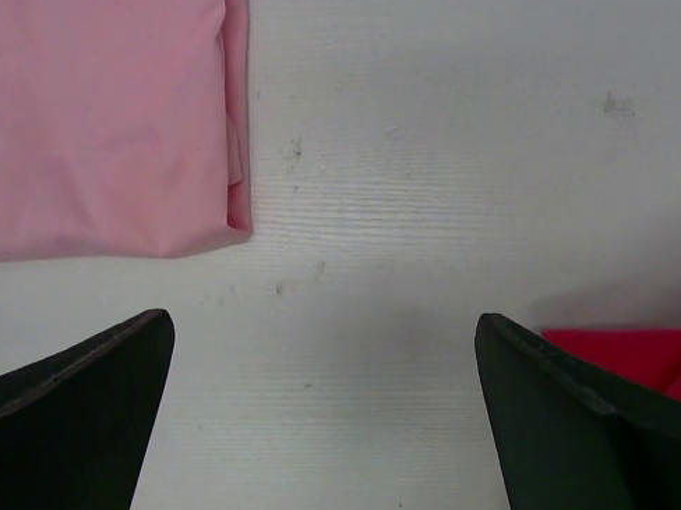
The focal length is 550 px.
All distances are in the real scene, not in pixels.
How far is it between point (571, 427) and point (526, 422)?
22 mm

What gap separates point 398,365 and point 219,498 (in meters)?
0.14

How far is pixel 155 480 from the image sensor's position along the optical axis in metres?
0.35

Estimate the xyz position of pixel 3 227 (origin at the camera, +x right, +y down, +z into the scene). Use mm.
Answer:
(-207, -17, 333)

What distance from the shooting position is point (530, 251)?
1.076ft

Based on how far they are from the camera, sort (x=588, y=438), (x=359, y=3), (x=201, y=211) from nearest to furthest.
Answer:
(x=588, y=438)
(x=201, y=211)
(x=359, y=3)

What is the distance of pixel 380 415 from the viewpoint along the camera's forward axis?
33.6 centimetres

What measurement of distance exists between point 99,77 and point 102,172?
5.7 centimetres

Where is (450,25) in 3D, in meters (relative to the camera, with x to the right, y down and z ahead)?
(0.067, -0.140, 0.331)

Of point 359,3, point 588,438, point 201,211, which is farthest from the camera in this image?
point 359,3

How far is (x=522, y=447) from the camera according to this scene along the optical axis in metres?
0.11

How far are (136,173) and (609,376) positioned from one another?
294 millimetres

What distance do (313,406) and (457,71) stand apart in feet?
0.73

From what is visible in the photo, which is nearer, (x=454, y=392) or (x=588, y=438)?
(x=588, y=438)

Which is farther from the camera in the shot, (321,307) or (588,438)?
(321,307)

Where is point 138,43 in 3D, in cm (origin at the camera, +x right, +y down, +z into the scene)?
(-11.9, -12.5, 32.2)

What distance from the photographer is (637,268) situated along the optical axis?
32.2 centimetres

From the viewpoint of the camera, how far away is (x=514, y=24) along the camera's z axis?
0.33m

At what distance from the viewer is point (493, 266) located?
1.082 ft

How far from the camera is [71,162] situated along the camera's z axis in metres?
0.33

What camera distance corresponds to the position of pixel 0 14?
0.33 m

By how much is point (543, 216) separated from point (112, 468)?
28.1 centimetres
